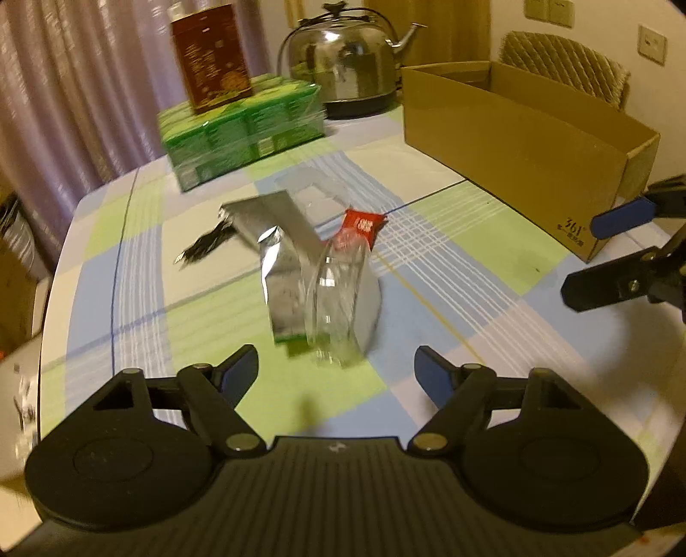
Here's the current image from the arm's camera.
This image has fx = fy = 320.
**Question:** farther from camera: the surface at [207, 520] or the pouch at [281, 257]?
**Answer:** The pouch at [281, 257]

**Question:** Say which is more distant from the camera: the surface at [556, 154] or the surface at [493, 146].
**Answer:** The surface at [493, 146]

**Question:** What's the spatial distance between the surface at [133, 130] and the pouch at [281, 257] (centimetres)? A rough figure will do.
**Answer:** 135cm

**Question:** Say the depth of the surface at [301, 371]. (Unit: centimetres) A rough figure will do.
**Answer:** 23cm

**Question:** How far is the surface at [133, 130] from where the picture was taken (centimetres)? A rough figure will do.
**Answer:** 110cm

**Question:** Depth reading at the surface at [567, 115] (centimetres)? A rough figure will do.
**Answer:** 36cm

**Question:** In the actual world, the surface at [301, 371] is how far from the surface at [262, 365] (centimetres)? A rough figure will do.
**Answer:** 3cm

